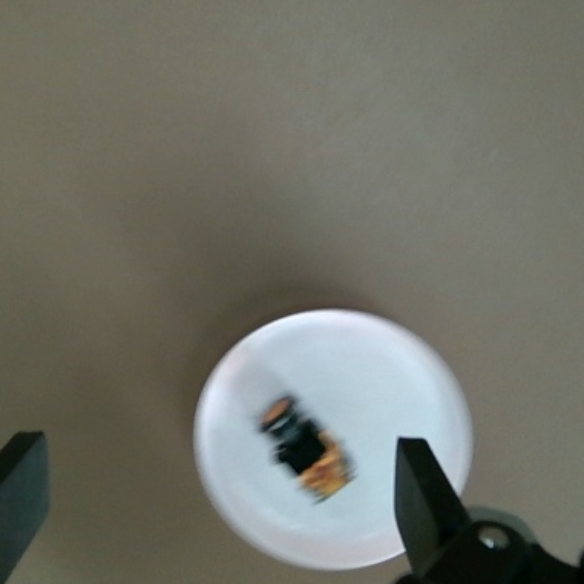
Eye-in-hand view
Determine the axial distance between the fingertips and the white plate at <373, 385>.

234 mm more.

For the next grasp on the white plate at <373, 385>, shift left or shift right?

Pretty sure it's right.

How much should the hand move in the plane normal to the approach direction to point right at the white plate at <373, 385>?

The gripper should go 86 mm to the right and 70 mm down.

